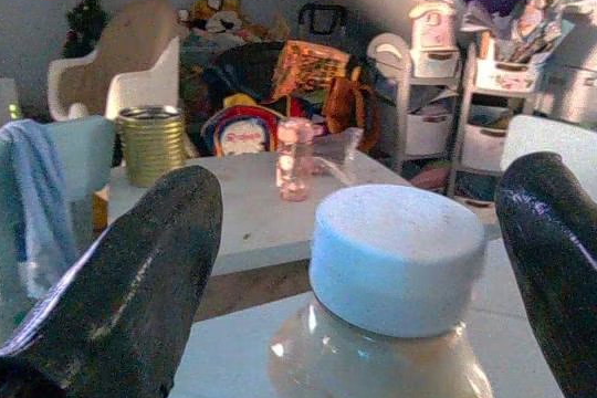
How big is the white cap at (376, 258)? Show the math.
Real size ≈ 3.3 cm
Opposite edges: (312, 251), (480, 270)
Apparent size = √((480 − 312)² + (270 − 251)²) = 169 px
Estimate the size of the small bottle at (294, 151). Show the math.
Real size ≈ 18.8 cm
Opposite edges: (293, 200), (296, 117)
Apparent size = √((296 − 293)² + (200 − 117)²) = 83 px
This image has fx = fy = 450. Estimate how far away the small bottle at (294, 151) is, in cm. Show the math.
Distance = focal length × real size ÷ apparent size = 450 × 18.8 ÷ 83 = 101.9 cm
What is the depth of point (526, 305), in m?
0.088
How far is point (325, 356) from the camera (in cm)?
9.2
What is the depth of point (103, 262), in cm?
6.4
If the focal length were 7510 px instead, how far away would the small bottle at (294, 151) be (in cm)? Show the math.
Distance = focal length × real size ÷ apparent size = 7510 × 18.8 ÷ 83 = 1701.1 cm
